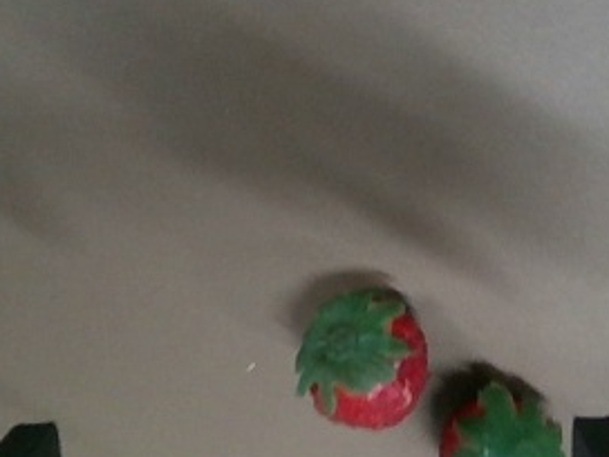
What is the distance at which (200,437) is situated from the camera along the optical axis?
0.842 feet

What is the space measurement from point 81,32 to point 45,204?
0.049 m

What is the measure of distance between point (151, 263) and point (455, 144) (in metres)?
0.086

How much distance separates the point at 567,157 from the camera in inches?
7.63

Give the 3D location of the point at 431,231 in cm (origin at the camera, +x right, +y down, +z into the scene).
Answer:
(3.1, 0.1, 21.0)

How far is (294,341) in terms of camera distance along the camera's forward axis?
0.234m

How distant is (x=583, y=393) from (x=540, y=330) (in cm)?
2.2

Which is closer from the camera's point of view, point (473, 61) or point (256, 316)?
point (473, 61)

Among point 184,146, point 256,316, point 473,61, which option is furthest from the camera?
point 256,316

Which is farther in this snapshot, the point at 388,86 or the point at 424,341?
the point at 424,341

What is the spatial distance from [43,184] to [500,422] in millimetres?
129

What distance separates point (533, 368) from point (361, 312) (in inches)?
1.92

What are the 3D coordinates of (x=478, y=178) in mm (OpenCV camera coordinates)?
(41, -12, 201)

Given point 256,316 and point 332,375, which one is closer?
point 332,375

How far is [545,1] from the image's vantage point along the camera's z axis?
17.8 cm

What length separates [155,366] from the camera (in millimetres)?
247

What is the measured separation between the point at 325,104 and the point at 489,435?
3.54 inches

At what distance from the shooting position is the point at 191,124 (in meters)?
0.209

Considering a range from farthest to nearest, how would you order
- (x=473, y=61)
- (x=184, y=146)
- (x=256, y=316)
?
(x=256, y=316) → (x=184, y=146) → (x=473, y=61)

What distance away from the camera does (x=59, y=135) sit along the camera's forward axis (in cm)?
21.7

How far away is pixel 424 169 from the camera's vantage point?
203 millimetres

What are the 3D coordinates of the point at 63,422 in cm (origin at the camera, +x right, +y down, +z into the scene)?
(-6.9, 5.5, 26.3)

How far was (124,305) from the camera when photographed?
239 mm
